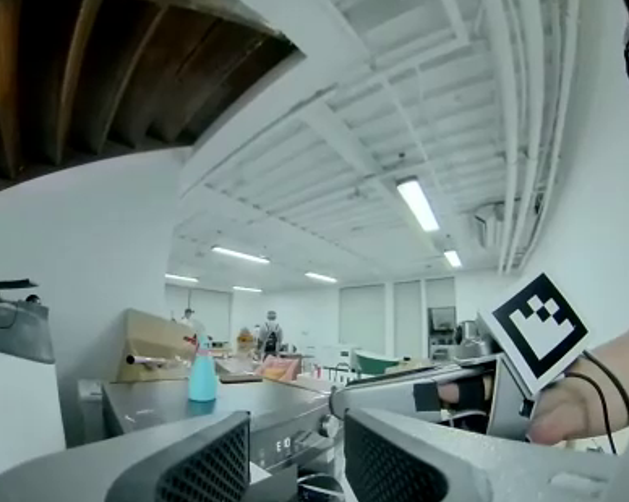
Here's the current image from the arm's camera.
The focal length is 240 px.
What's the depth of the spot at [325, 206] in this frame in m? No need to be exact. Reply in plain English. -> Its depth is about 3.4 meters.
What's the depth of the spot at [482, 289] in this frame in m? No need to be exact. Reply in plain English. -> Its depth is about 4.9 meters.
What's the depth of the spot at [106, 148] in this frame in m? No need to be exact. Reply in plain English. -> Its depth is about 1.4 meters.
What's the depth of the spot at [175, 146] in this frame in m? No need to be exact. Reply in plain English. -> Its depth is about 1.8 meters.
